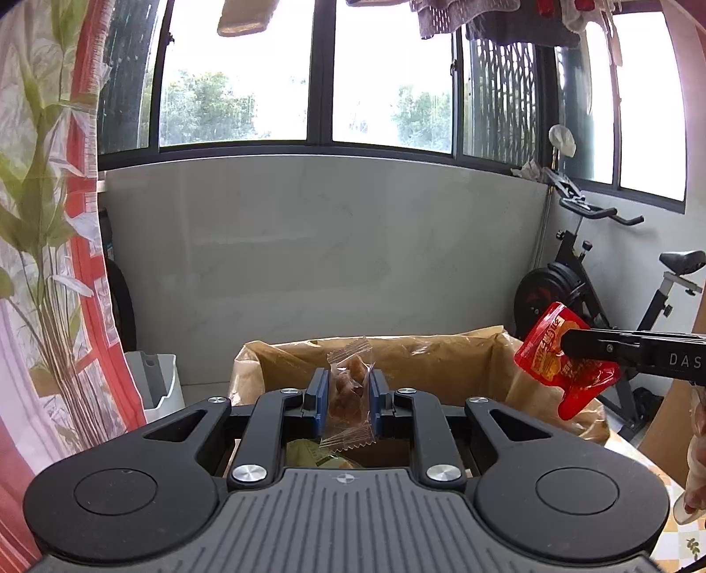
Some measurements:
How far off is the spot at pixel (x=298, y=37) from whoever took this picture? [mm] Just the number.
1140

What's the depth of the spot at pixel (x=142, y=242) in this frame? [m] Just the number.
1.120

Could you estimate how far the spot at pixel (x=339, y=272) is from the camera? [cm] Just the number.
143.3

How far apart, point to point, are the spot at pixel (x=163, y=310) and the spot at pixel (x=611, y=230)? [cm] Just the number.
216.9

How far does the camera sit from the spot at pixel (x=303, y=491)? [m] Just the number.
0.055

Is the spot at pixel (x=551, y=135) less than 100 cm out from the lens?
no

